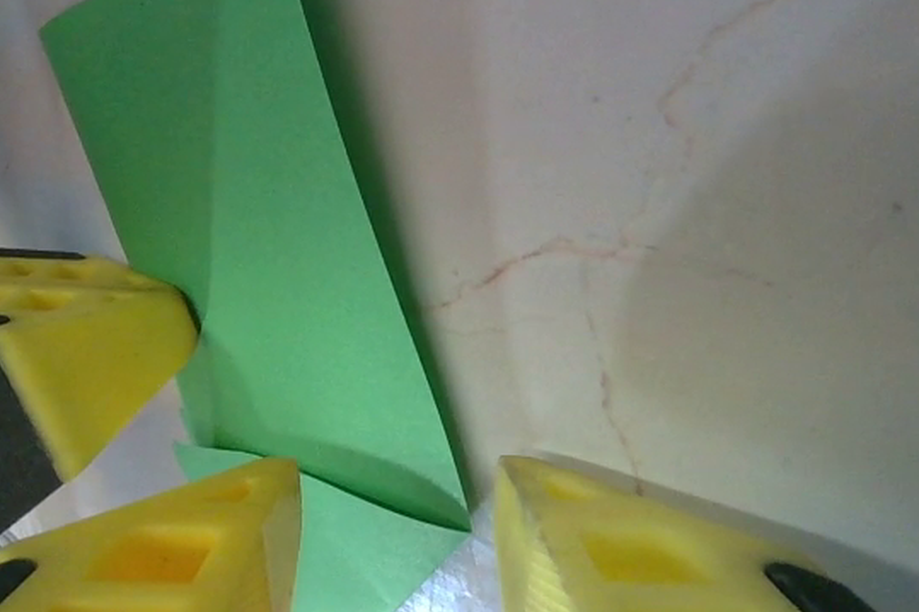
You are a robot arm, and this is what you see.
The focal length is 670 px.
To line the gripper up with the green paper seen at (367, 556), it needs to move 0.006 m left.
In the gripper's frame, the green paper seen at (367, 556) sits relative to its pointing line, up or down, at 0.042 m down.
